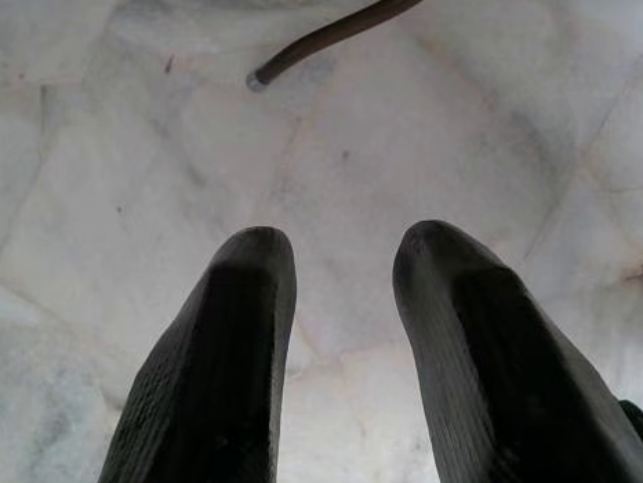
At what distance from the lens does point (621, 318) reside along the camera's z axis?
63.6cm

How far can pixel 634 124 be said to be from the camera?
0.637 meters

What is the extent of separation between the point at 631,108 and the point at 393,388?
1.399ft

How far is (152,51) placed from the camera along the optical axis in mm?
773

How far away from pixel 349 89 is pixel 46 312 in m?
0.540

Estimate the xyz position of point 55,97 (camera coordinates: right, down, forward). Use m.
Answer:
(-0.395, -0.214, 0.810)

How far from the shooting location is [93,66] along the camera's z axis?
2.613ft

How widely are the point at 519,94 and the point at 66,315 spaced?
2.229ft

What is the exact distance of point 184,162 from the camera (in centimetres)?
75.7

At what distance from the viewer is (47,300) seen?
810 millimetres

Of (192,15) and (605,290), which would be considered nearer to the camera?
(605,290)

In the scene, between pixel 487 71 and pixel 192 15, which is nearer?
pixel 487 71

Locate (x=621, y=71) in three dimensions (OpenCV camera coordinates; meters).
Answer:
(0.345, -0.196, 0.639)

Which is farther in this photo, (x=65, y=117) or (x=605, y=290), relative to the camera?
(x=65, y=117)

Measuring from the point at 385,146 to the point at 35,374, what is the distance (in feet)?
1.968

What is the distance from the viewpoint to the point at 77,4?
805 millimetres

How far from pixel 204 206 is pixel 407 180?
271 millimetres

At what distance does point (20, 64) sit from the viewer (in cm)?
82.2

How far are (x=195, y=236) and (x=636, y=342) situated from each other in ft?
1.789

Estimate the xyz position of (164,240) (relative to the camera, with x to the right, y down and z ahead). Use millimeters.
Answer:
(-215, -1, 765)

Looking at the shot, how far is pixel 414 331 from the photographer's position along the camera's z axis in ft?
0.299
